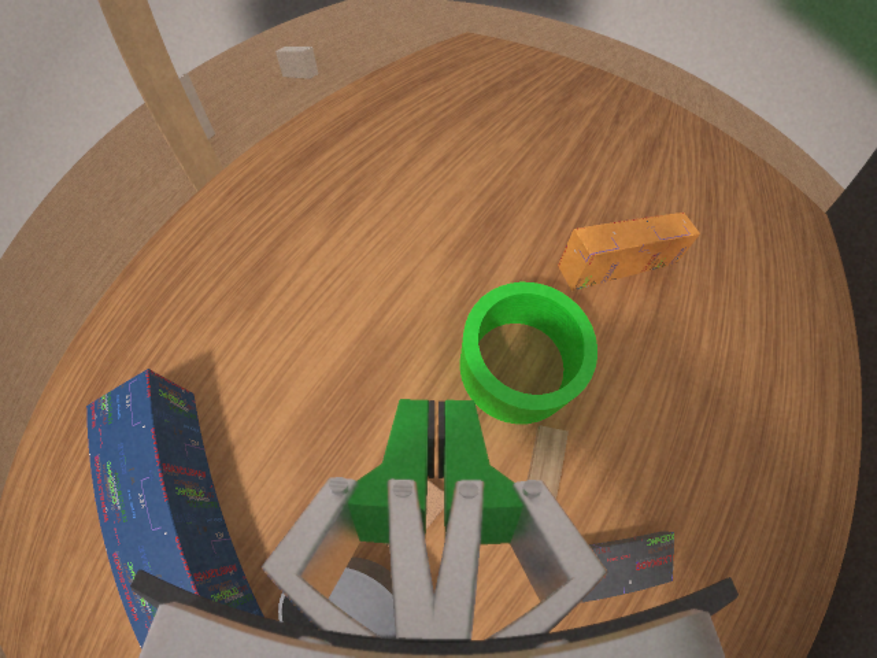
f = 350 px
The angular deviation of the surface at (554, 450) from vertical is 90°.
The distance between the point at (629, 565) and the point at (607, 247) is 9.9 inches.
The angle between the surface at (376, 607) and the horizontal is 0°.
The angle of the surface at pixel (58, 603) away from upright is 90°.
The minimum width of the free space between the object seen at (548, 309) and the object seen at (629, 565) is 4.0 inches.
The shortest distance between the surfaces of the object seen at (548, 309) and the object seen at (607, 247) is 1.7 inches.
